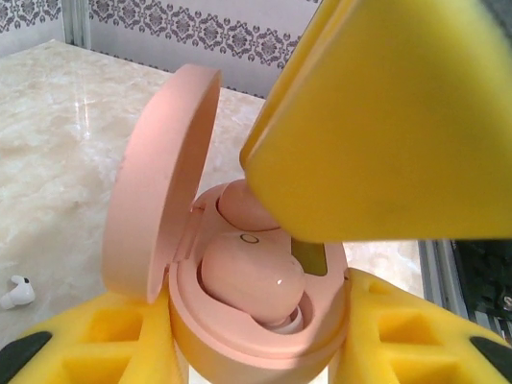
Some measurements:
(1) How far does the pink earbud located at (x=248, y=274) lie from the point of view of this shot in mm?
Solution: 73 mm.
(2) In the actual world, the charging case located at (x=176, y=134) is how far from the pink earbud located at (x=248, y=274) in mm?
Solution: 32 mm.
(3) Let me know the length of the pink earbud located at (x=248, y=274). Answer in mm.
Solution: 21 mm.
